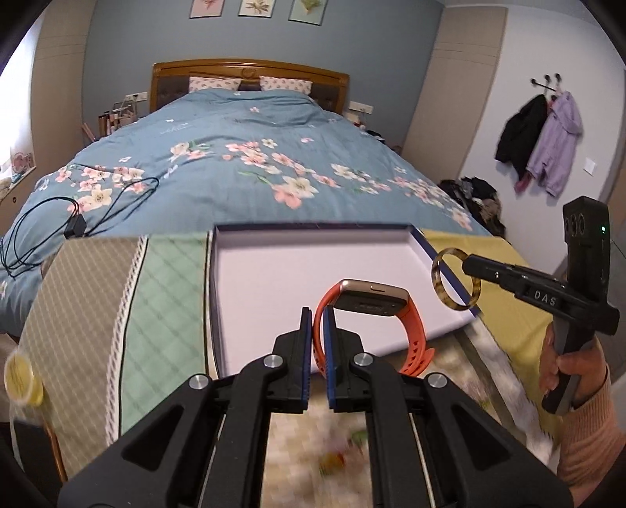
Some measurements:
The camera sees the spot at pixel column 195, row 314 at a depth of twenty-one centimetres.
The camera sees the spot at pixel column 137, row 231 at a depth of thirty-six centimetres.
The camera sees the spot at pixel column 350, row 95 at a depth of two hundred centimetres.
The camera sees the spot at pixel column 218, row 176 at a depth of fifty-two centimetres.
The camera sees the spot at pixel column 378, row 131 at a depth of two hundred thirty-four centimetres.
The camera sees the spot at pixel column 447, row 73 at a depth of one hundred sixty-three centimetres.
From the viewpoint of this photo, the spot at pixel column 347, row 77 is one hundred eighty-three centimetres away.
